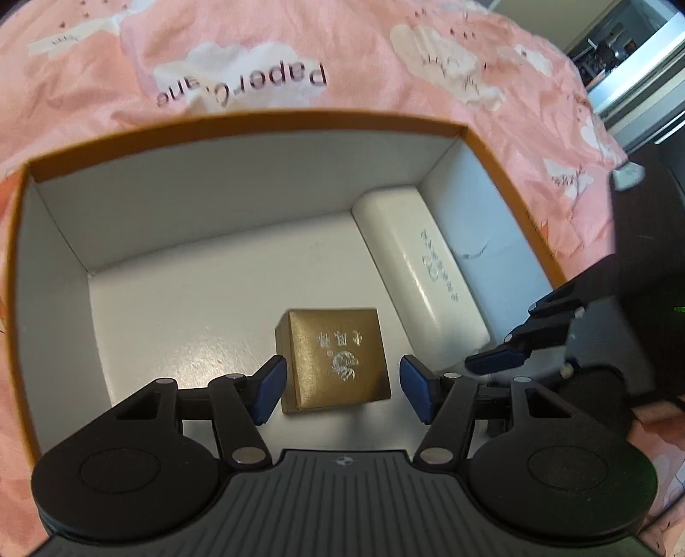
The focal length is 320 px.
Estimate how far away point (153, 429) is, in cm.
6.0
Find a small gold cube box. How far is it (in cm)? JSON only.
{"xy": [334, 358], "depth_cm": 14.9}
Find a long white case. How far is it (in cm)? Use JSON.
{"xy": [421, 273], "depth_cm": 21.8}
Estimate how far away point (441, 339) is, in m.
0.206
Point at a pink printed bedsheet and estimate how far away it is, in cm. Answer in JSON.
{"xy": [299, 55], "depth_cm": 20.1}
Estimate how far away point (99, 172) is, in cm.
10.4
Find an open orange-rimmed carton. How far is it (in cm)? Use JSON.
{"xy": [257, 123], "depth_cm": 12.8}
